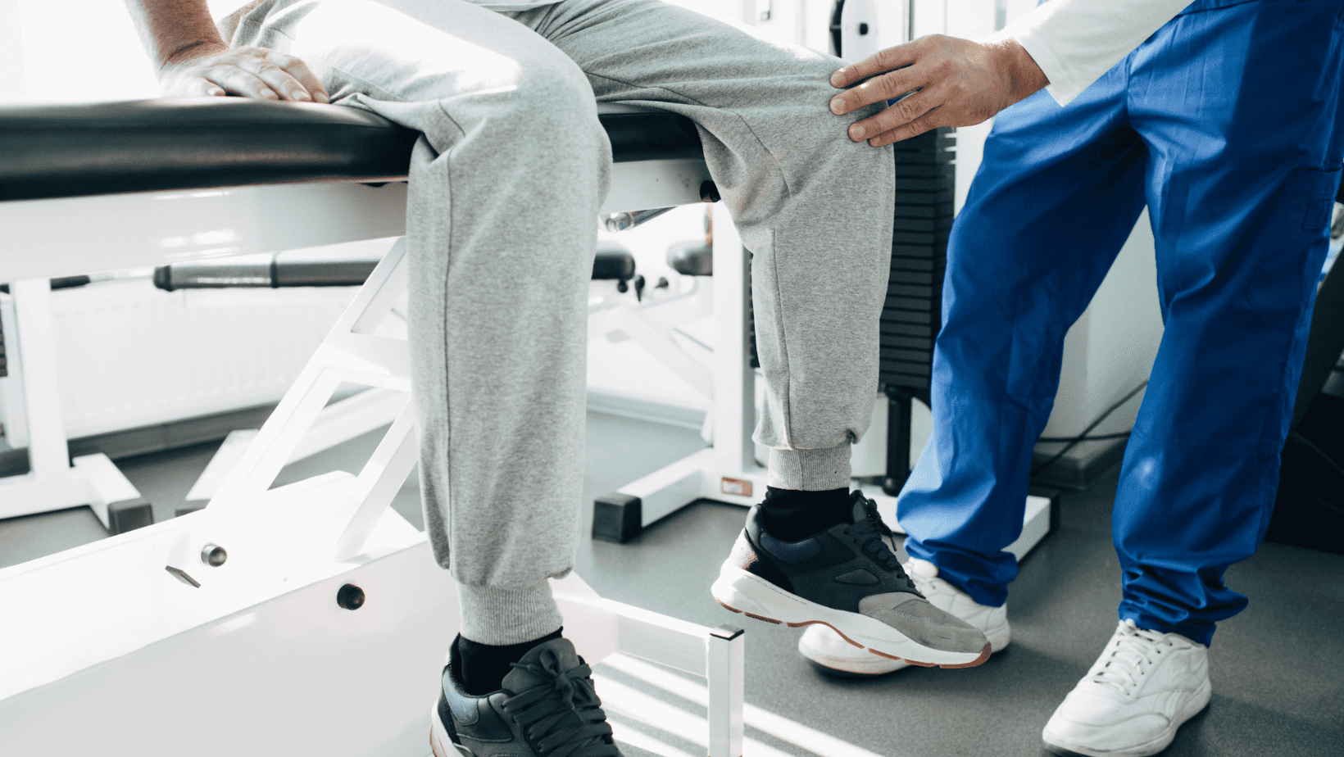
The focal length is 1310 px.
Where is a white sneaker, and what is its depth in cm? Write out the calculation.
Pixel: (936, 593)
Edge pixels: (806, 658), (1005, 607)
Span in pixels = √((1005 − 806)² + (658 − 607)²) = 205 px
Physical span ≈ 25.9 cm
Depth = focal length × physical span / span in pixels = 1310 × 25.9 / 205 = 165.5 cm
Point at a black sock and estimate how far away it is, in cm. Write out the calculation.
Pixel: (491, 662)
Edge pixels: (459, 674), (563, 629)
Span in pixels = √((563 − 459)² + (674 − 629)²) = 113 px
Physical span ≈ 9.7 cm
Depth = focal length × physical span / span in pixels = 1310 × 9.7 / 113 = 112.5 cm
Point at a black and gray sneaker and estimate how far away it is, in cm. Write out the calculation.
Pixel: (846, 591)
Edge pixels: (733, 549), (988, 645)
Span in pixels = √((988 − 733)² + (645 − 549)²) = 272 px
Physical span ≈ 27.8 cm
Depth = focal length × physical span / span in pixels = 1310 × 27.8 / 272 = 133.9 cm
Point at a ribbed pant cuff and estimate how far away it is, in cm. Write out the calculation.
Pixel: (508, 614)
Edge pixels: (462, 614), (560, 612)
Span in pixels = √((560 − 462)² + (614 − 612)²) = 98 px
Physical span ≈ 8.1 cm
Depth = focal length × physical span / span in pixels = 1310 × 8.1 / 98 = 108.3 cm
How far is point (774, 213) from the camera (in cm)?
128.7
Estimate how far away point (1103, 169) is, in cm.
156.1
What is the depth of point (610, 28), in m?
1.359
